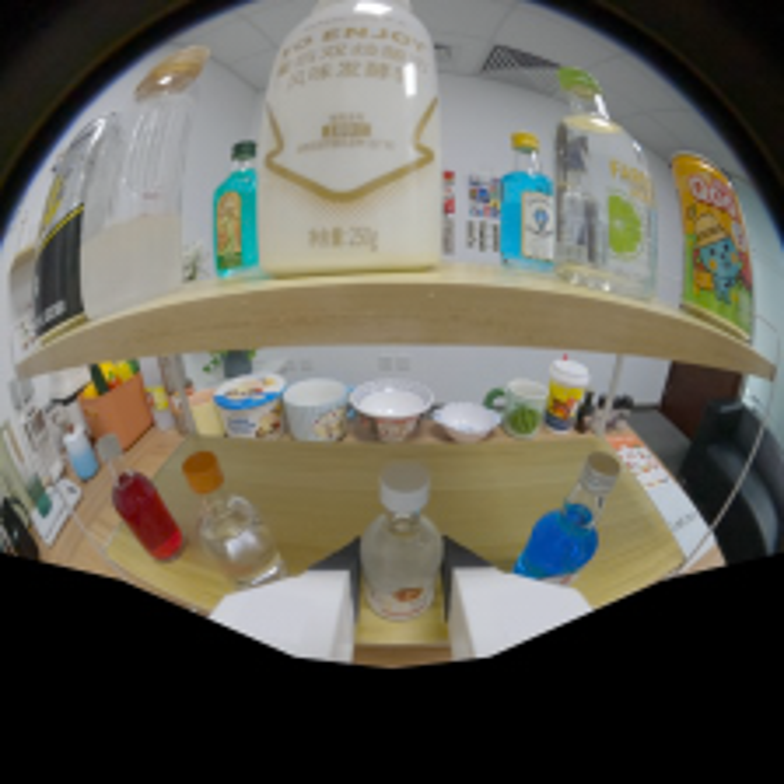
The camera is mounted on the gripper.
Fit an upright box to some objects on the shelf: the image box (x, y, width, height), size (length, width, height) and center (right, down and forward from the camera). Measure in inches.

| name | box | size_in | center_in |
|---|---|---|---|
| clear bottle with orange cap | [182, 452, 105, 136] | [1.3, 1.0, 3.8] | [-3.1, 3.1, 5.0] |

